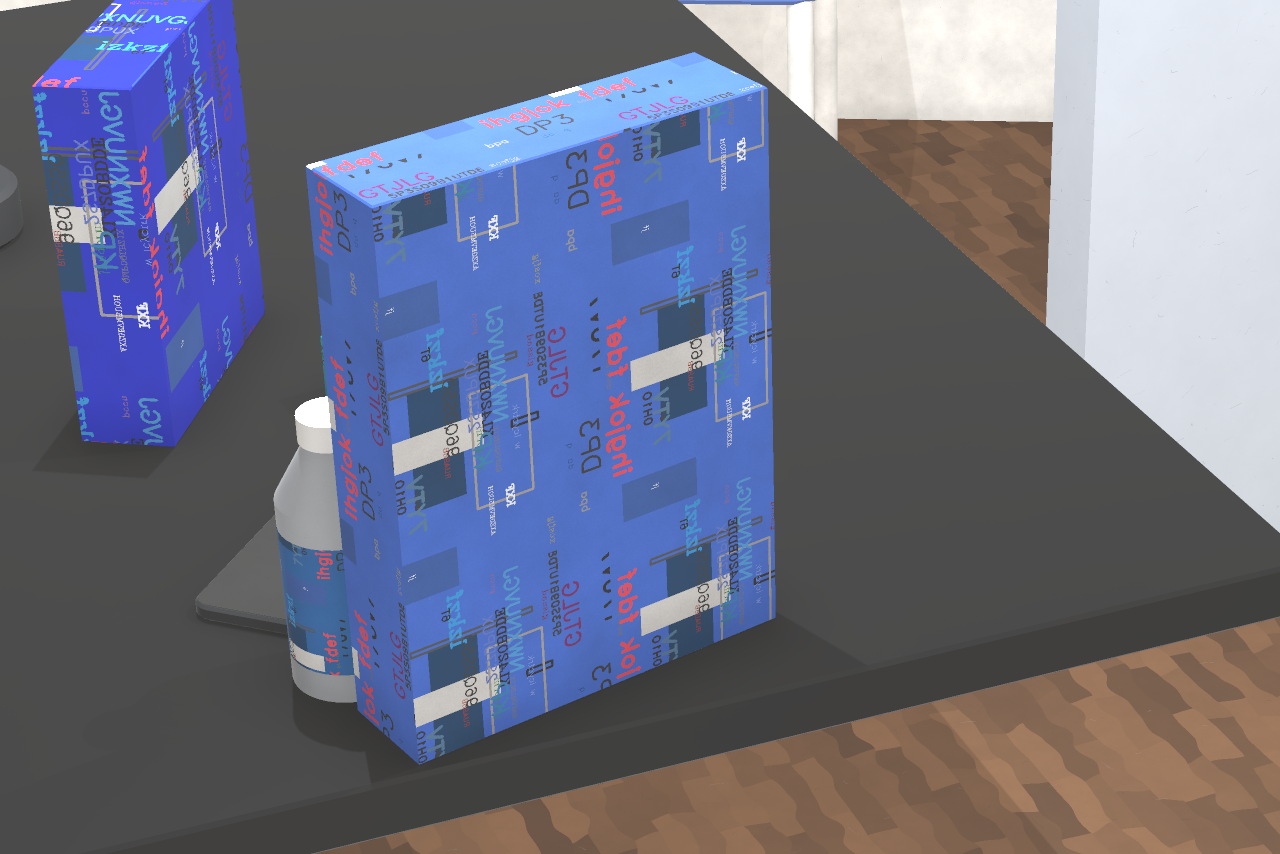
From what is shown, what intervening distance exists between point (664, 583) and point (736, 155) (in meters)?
0.207

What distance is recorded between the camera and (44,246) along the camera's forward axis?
183.0 cm

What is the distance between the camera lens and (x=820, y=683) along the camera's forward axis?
1380 millimetres

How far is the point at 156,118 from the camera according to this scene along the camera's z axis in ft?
5.045

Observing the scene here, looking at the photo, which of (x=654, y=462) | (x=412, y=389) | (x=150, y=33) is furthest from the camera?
(x=150, y=33)

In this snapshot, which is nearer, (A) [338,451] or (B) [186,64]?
(A) [338,451]

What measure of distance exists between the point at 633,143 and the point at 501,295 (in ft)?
0.283

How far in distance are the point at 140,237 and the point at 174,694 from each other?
0.273 m

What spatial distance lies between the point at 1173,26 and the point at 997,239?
40.96 inches

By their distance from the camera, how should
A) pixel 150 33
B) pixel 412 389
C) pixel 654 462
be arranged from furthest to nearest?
pixel 150 33, pixel 654 462, pixel 412 389

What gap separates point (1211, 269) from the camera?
2681mm

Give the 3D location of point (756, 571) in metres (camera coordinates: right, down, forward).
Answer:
(0.055, 0.068, 1.405)

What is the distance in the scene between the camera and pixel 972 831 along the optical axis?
8.346ft

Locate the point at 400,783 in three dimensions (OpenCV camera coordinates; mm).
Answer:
(-106, 158, 1321)

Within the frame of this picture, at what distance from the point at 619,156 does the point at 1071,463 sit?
393mm

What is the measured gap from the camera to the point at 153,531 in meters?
1.519

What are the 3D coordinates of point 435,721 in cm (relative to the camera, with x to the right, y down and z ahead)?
(-9.1, 13.1, 132.4)

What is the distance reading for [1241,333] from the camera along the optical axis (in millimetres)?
2725

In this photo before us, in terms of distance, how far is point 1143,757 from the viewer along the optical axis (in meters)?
2.631

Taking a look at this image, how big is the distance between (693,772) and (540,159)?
146.0cm

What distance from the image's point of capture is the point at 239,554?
148.0cm

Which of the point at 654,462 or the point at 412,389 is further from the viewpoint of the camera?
the point at 654,462

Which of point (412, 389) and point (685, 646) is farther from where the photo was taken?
point (685, 646)
